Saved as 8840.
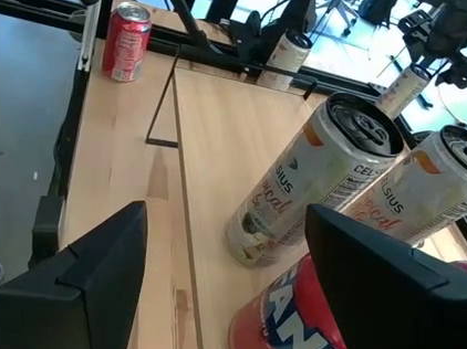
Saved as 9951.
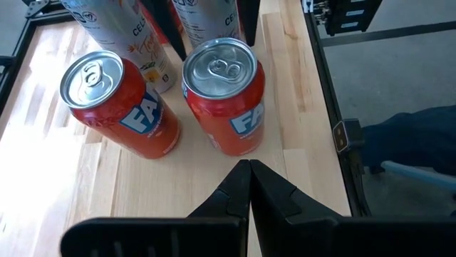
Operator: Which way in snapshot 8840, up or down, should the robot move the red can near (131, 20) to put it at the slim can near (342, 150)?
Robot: Down
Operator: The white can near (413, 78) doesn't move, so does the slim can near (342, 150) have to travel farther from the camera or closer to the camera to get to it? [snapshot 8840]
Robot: Farther
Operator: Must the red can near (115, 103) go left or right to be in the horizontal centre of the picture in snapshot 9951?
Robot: Right
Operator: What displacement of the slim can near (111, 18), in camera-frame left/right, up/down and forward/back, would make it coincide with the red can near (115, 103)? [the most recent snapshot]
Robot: Right: 1.7 cm, down: 7.8 cm, back: 2.7 cm
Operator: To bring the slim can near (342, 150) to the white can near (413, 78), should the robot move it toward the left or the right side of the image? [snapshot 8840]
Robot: Right
